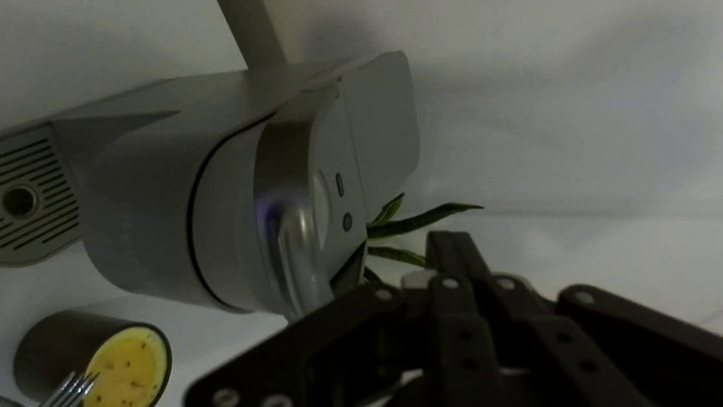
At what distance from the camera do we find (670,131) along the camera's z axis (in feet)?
2.19

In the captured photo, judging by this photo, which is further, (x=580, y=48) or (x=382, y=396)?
(x=580, y=48)

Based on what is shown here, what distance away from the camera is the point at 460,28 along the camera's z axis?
2.320ft

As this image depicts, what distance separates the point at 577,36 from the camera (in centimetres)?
64.6

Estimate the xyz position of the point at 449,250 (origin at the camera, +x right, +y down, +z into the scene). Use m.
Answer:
(0.028, 0.015, 0.150)

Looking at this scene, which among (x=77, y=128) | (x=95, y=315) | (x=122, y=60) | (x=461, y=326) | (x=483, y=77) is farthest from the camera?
(x=483, y=77)

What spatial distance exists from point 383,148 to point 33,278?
339 millimetres

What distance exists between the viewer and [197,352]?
1.988 feet

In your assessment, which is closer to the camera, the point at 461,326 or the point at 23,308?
the point at 461,326

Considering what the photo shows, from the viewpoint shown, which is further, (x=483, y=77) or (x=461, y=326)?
(x=483, y=77)

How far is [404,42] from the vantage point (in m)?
0.76

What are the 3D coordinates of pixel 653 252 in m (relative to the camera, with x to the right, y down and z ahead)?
(0.490, 0.083, 0.791)

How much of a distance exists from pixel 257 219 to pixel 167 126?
114 millimetres

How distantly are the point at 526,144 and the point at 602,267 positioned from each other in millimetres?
281

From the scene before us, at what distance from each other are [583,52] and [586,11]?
0.181 feet

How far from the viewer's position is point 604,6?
24.12 inches

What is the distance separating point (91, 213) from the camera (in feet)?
0.88

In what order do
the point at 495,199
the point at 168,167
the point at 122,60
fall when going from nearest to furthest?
the point at 168,167
the point at 122,60
the point at 495,199

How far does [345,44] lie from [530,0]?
11.89 inches

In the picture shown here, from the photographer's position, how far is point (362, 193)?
34.3 cm

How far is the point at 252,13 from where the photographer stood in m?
0.85

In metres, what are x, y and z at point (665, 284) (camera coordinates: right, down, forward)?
(0.528, 0.141, 0.817)

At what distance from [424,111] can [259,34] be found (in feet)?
1.09
